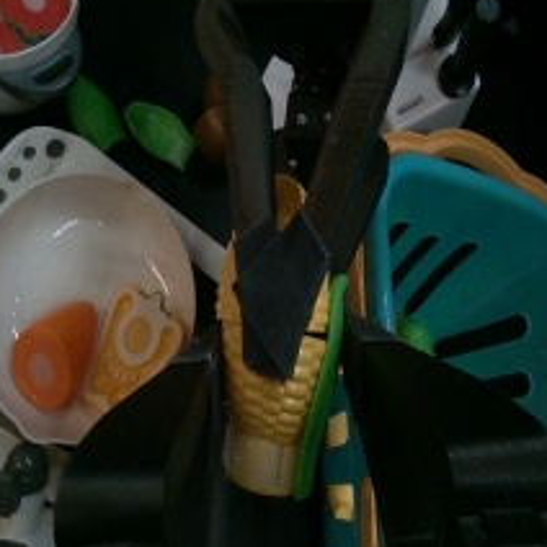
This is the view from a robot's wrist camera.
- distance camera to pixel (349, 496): 9.3 inches
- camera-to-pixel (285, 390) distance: 4.4 inches
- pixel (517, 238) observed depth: 11.0 inches
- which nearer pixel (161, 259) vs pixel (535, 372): pixel (161, 259)
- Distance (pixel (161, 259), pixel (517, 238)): 9.3 inches
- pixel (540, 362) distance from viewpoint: 11.2 inches
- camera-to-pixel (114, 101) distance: 12.4 inches
